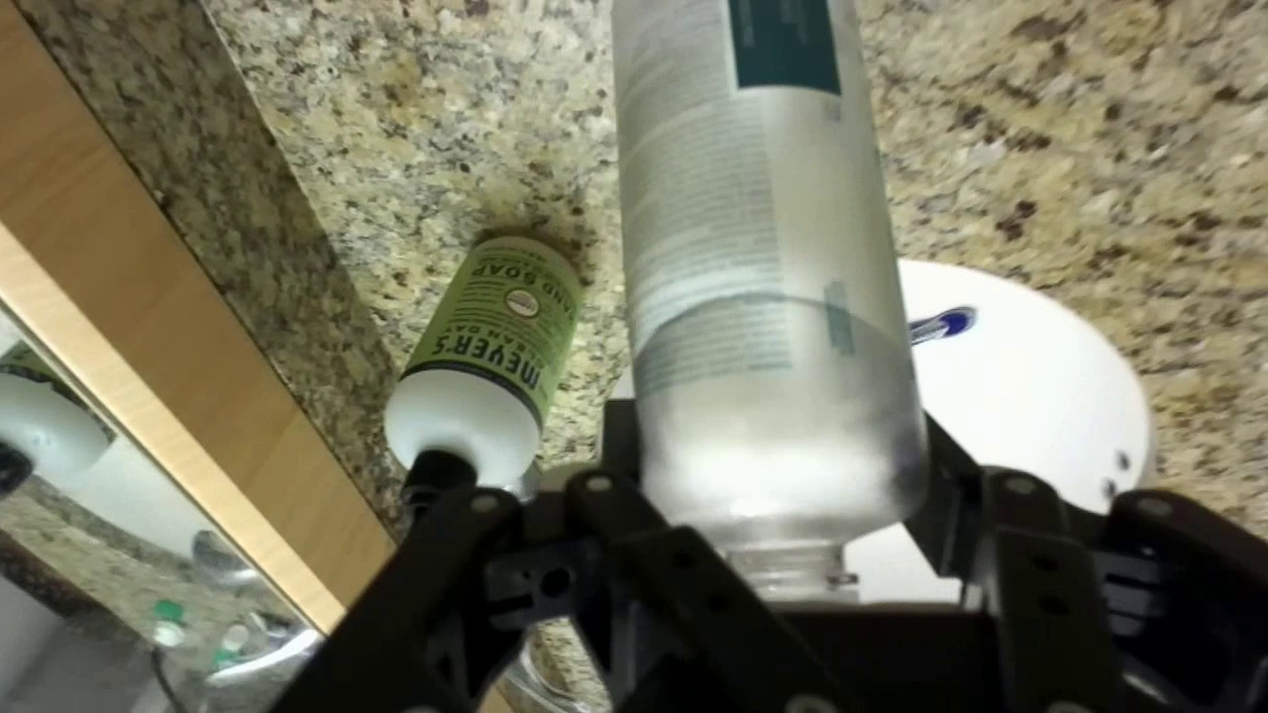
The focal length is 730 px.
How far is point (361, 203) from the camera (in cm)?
36.5
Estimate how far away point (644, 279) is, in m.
0.148
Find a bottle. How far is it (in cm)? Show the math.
Location: (469, 404)
Endpoints: (420, 341), (555, 388)
Apparent size = sqrt((555 - 420)^2 + (388 - 341)^2) = 143 px
Actual size ≈ 6.1 cm
Depth = focal length * actual size / apparent size = 730 * 6.1 / 143 = 31.1 cm
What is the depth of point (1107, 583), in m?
0.115
